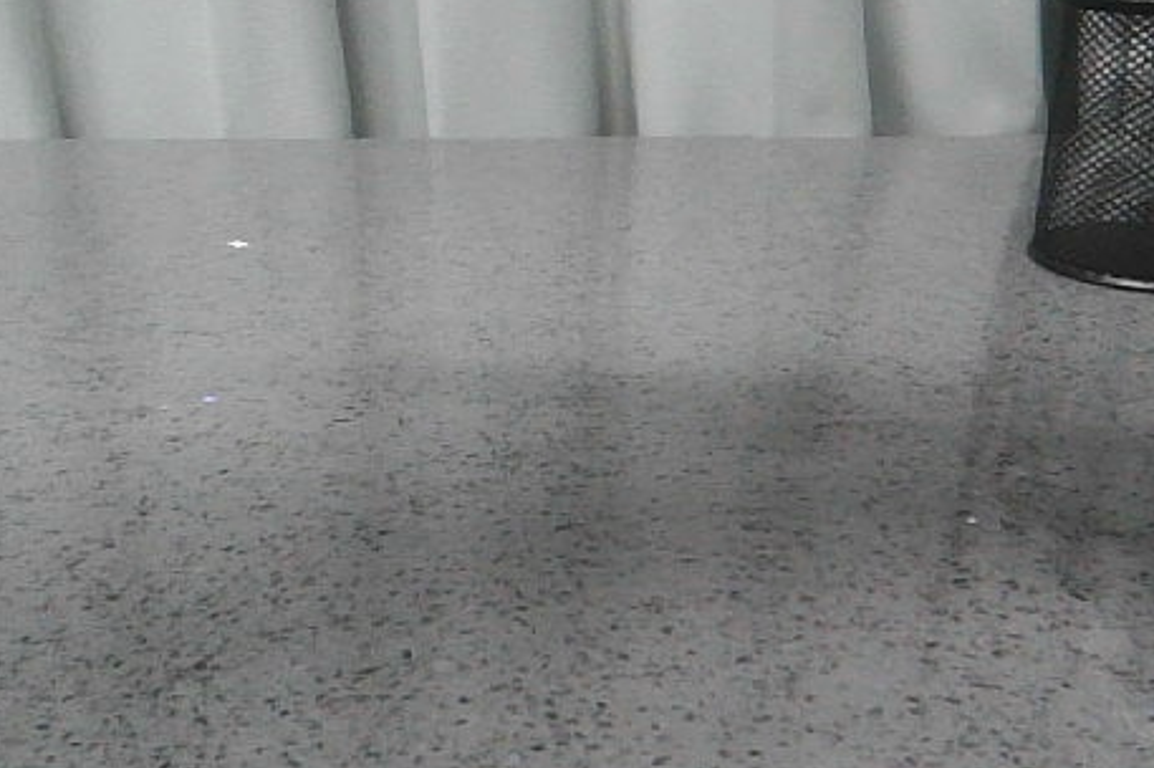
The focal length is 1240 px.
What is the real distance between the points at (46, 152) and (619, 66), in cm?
32.1
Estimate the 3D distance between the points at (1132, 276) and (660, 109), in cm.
31.2
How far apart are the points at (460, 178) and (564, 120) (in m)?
0.065
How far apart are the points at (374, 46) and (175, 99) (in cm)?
11.7
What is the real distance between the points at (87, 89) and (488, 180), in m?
0.238
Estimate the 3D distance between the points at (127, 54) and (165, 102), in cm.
3.2
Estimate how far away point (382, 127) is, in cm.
71.7
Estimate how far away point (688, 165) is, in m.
0.683
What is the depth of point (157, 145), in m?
0.708
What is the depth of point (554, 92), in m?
0.667
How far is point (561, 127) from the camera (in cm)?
67.7
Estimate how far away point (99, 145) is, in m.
0.713
